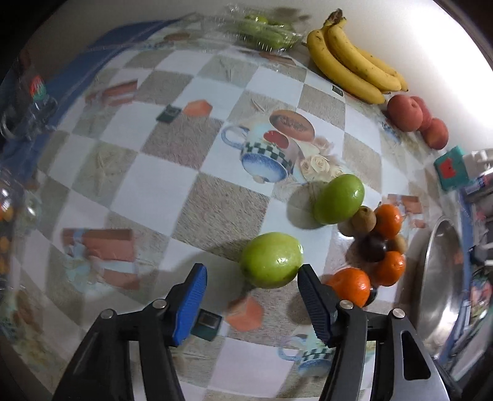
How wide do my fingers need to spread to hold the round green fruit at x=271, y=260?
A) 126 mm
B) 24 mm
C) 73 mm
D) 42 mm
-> D
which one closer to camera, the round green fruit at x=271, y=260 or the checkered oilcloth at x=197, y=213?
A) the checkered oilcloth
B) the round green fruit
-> B
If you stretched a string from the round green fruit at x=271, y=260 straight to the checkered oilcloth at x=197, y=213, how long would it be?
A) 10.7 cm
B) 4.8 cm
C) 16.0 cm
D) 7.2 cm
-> D
